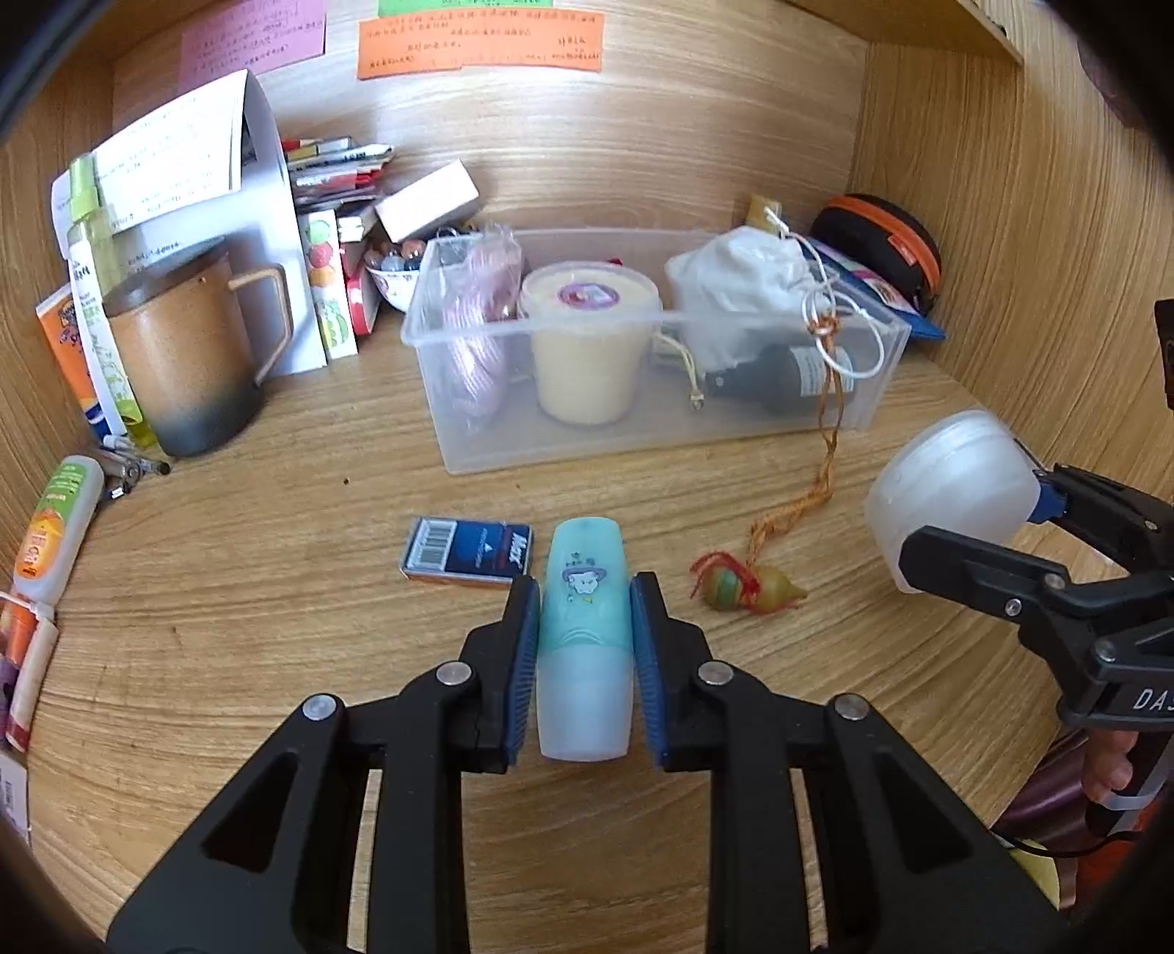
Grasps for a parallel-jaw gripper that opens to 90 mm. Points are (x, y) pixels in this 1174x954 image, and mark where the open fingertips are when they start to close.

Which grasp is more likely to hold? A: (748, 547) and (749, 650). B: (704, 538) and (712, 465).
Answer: A

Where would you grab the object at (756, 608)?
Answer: [[752, 555], [756, 640]]

